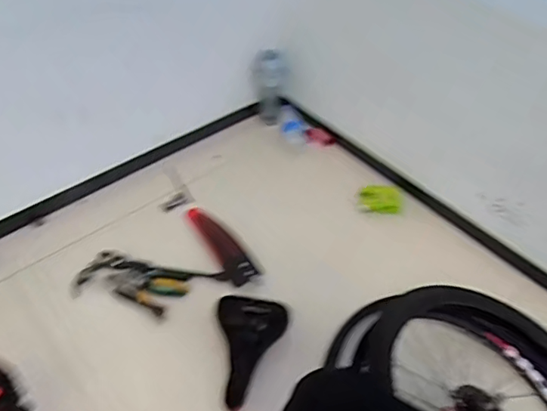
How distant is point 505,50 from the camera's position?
110.0 cm

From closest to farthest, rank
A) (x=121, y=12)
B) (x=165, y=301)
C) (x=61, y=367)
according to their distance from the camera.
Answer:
(x=61, y=367), (x=165, y=301), (x=121, y=12)

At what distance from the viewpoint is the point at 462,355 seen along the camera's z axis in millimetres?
1056

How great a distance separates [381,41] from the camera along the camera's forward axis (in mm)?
1303

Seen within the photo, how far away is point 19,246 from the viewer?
1.247 metres

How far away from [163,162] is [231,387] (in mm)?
659

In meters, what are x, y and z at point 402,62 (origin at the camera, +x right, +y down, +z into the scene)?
(0.327, -0.363, 1.320)

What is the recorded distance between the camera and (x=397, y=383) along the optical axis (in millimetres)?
952

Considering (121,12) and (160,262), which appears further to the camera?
(121,12)

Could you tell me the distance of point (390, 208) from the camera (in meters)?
1.360

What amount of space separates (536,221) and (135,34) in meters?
1.111

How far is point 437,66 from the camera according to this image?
1.247 meters

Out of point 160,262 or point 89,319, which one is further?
point 160,262

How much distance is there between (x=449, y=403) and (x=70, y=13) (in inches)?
49.24

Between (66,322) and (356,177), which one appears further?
(356,177)

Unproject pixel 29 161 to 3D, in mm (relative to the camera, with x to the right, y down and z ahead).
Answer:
(-554, -101, 1185)

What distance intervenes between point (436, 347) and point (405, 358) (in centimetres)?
11.4

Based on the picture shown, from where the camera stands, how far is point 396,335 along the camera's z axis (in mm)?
1018

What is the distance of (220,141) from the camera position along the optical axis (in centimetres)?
141.7

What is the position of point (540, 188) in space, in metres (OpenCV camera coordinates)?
(0.579, -0.037, 1.129)

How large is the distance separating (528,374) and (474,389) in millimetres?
198

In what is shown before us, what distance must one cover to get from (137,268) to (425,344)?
2.116ft

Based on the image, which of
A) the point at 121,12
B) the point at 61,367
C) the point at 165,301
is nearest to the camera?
the point at 61,367
